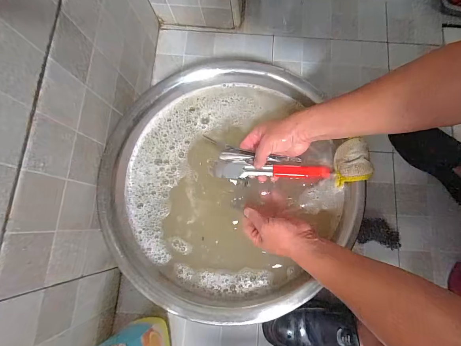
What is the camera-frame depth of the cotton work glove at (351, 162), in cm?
49.5
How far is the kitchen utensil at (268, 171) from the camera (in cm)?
50.8
